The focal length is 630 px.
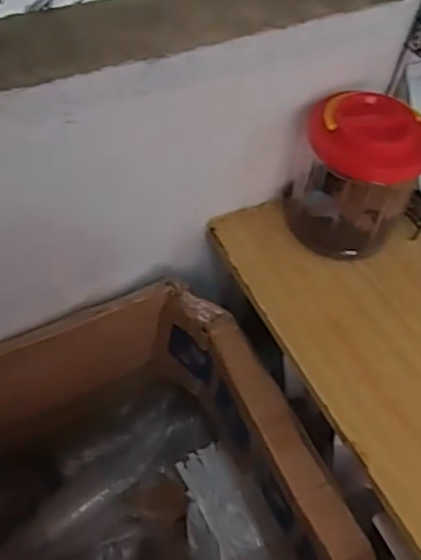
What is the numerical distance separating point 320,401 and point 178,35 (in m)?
0.416

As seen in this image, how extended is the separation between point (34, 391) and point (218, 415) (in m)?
0.271

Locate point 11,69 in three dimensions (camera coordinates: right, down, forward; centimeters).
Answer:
(-18.0, -19.0, 54.5)

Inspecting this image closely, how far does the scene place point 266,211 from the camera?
852 mm

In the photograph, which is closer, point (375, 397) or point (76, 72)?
point (76, 72)

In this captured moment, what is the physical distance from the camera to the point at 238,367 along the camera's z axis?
2.609 ft

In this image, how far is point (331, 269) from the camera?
0.807 meters

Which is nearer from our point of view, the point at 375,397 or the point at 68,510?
the point at 375,397

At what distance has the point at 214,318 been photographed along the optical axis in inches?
32.39

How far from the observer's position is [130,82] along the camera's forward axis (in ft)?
1.913

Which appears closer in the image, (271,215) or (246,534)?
(271,215)

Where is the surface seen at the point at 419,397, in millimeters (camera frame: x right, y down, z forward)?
(229, 128, 715)

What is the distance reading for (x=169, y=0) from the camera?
65.9 cm

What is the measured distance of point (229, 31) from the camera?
0.616 meters

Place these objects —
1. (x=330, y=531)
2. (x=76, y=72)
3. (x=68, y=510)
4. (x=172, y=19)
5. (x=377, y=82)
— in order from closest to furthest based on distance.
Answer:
(x=76, y=72) < (x=172, y=19) < (x=330, y=531) < (x=377, y=82) < (x=68, y=510)

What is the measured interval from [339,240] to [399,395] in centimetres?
19.5

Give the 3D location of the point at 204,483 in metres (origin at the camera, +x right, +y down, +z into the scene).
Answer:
(-0.011, 0.336, 1.067)

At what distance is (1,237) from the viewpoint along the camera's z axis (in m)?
0.644

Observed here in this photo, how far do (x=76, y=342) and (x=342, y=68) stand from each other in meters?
0.527

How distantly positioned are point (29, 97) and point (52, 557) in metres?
0.700

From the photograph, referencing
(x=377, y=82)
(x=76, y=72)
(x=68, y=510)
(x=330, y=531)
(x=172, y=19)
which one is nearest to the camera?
(x=76, y=72)

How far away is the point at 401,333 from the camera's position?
2.508 feet

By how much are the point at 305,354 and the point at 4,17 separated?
48.5 cm
